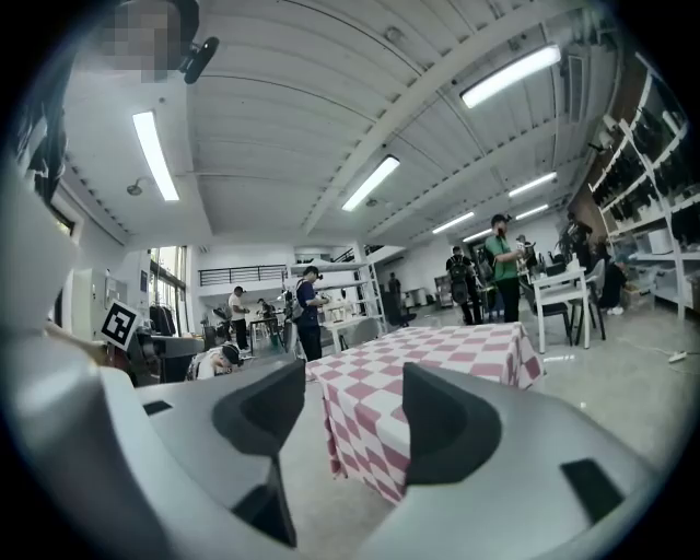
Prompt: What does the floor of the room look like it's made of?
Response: Smooth, shiny concrete or a similar hard coating

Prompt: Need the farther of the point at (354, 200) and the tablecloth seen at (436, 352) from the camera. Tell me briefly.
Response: The point at (354, 200) is more distant.

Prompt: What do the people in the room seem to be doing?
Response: Several people seem to be standing and working at separate tables around a large workshop.

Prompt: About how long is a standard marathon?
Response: About 42 kilometres (26 miles)

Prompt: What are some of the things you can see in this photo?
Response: Gripper jaws, a covered table, people, shelves, ceiling lights, windows, a black-and-white marker

